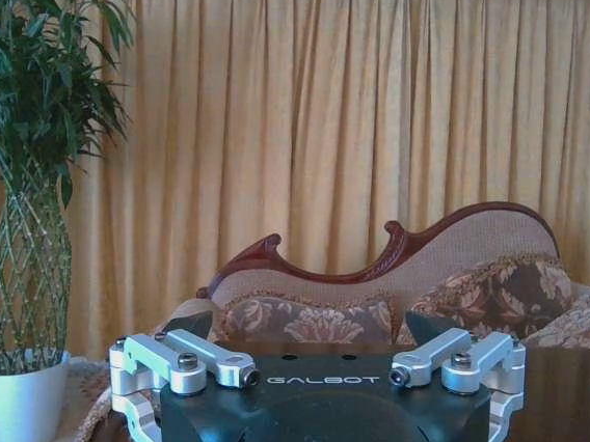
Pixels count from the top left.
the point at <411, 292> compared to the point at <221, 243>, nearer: The point at <411, 292>.
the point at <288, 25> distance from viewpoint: 7.7 ft.
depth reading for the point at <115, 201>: 7.7 ft.
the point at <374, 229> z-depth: 8.0 ft.
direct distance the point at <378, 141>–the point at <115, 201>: 5.2 ft.
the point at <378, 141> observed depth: 8.0 ft.
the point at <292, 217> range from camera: 8.0 ft.
